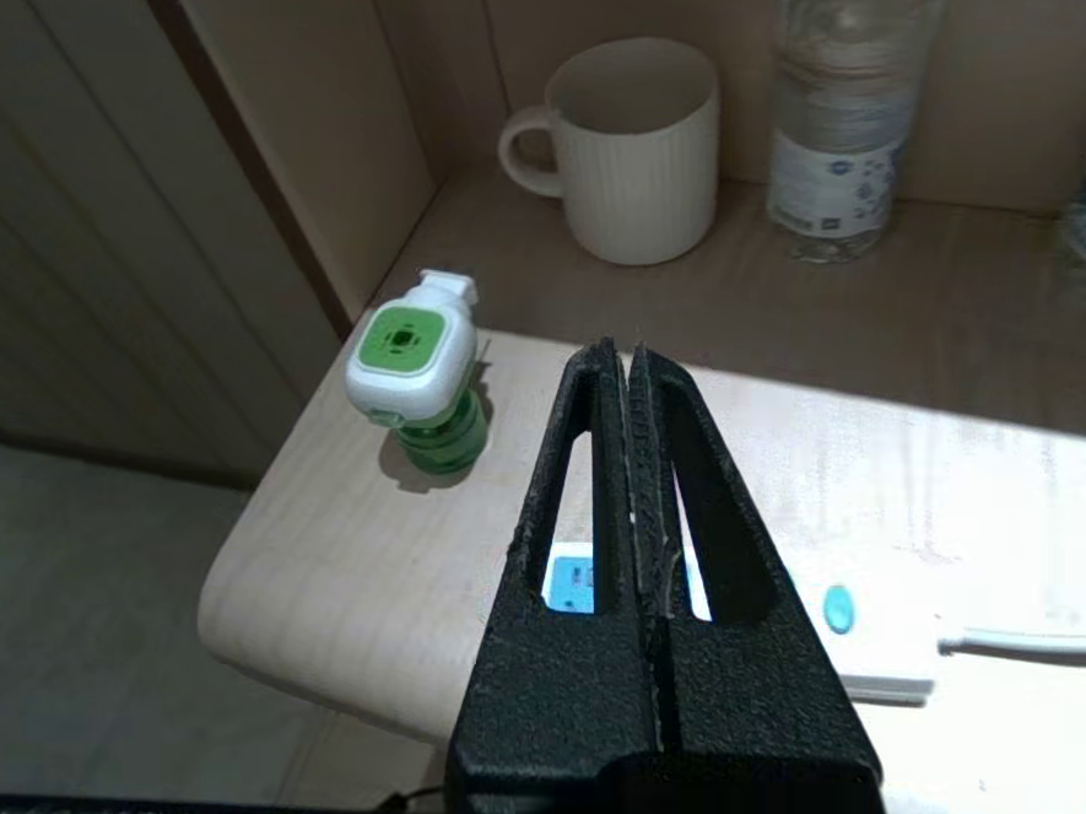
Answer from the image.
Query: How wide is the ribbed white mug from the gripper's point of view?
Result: 11.7 centimetres
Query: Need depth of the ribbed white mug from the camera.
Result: 44.8 centimetres
